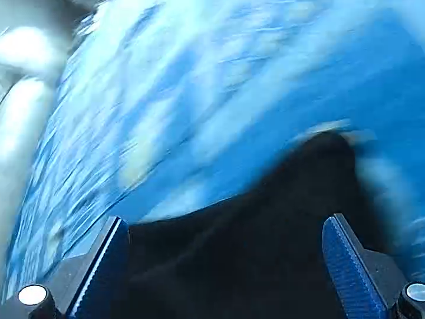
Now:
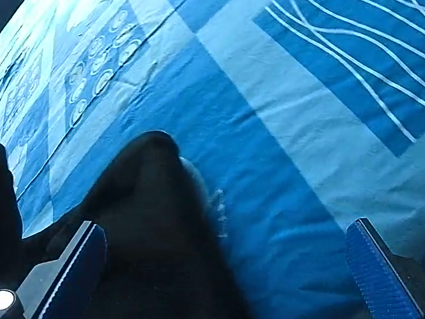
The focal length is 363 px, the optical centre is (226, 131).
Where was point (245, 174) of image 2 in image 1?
out of view
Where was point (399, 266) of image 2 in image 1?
on the gripper
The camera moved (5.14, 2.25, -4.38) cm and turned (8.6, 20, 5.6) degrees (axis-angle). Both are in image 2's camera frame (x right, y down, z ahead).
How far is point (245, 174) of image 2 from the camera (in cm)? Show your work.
Match in image 1: out of view, so can't triangulate
Estimated depth ~ 20.4 cm
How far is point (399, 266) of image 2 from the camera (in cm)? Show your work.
Match in image 1: it moves with the camera, so can't triangulate
Estimated depth ~ 8.4 cm
